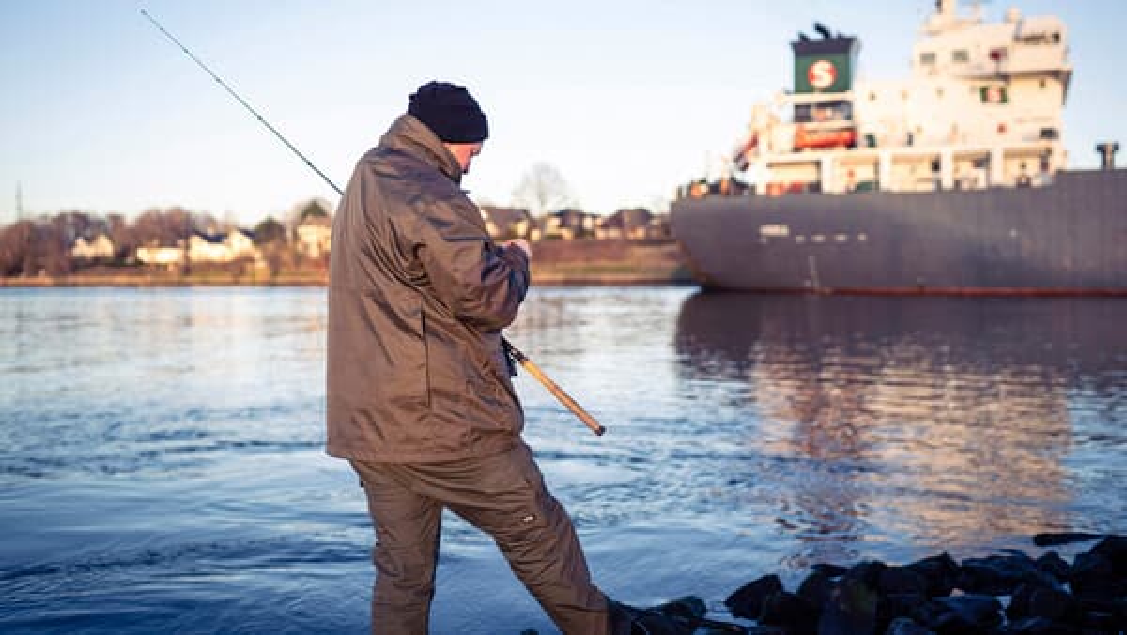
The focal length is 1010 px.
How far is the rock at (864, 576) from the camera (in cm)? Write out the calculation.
Endpoints: (845, 574), (883, 586)
True span ≈ 15.7 cm
Span in pixels = √((883 − 845)² + (586 − 574)²) = 40 px
Distance = focal length × true span ÷ span in pixels = 1010 × 15.7 ÷ 40 = 396.4 cm
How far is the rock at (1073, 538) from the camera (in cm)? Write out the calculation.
Endpoints: (1032, 539), (1105, 536)
True span ≈ 36.5 cm
Span in pixels = √((1105 − 1032)² + (539 − 536)²) = 73 px
Distance = focal length × true span ÷ span in pixels = 1010 × 36.5 ÷ 73 = 505.0 cm
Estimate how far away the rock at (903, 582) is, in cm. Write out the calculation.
Endpoints: (879, 581), (926, 581)
True span ≈ 18.6 cm
Span in pixels = 926 − 879 = 47 px
Distance = focal length × true span ÷ span in pixels = 1010 × 18.6 ÷ 47 = 399.7 cm
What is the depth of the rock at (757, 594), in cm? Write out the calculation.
Endpoints: (730, 613), (782, 583)
True span ≈ 24.1 cm
Span in pixels = √((782 − 730)² + (613 − 583)²) = 60 px
Distance = focal length × true span ÷ span in pixels = 1010 × 24.1 ÷ 60 = 405.7 cm
